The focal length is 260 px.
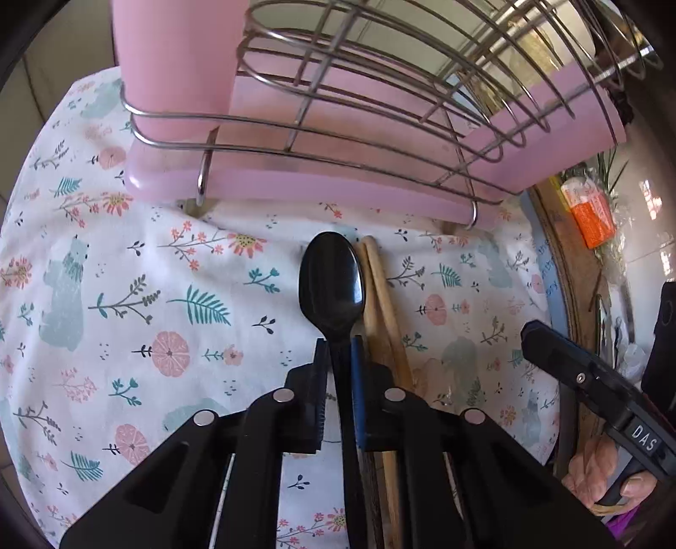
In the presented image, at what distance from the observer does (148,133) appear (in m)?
0.082

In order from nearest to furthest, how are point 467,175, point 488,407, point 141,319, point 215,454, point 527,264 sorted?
point 215,454
point 141,319
point 467,175
point 488,407
point 527,264

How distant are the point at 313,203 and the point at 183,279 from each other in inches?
3.48

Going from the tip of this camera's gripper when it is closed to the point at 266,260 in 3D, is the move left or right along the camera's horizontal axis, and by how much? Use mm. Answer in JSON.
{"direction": "left", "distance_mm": 38}

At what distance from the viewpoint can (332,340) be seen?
0.129 m

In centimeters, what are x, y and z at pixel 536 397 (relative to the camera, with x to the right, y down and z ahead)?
(20.9, 12.6, 19.5)

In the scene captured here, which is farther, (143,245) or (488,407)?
(488,407)

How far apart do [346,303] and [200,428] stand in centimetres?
9.3

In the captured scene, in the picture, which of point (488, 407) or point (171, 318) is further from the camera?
point (488, 407)

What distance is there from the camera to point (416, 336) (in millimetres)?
159

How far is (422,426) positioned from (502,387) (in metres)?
0.171

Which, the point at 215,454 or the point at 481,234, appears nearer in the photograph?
the point at 215,454

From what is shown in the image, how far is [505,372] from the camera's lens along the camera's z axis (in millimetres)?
183

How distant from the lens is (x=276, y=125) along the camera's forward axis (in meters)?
0.094

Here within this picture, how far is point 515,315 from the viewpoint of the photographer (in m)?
0.206

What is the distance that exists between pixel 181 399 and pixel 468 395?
18.5cm

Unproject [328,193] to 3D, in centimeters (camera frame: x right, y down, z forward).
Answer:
(-0.6, -4.4, 13.2)

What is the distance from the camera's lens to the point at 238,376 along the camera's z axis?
4.47 inches

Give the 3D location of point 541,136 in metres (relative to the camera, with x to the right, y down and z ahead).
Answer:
(0.123, -0.086, 0.104)

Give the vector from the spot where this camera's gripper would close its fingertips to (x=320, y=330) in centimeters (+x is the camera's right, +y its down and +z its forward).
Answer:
(-1.0, -0.8, 0.0)

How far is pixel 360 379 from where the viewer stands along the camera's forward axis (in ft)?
0.299

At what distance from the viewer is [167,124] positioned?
8.0cm

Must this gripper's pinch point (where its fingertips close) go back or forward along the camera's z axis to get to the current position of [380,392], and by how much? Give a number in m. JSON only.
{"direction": "back", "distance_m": 0.045}

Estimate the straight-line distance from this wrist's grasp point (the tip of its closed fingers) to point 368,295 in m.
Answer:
0.032

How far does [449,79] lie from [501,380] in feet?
1.606

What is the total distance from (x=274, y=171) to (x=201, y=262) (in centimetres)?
5.8

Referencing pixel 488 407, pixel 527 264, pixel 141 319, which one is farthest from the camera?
pixel 527 264
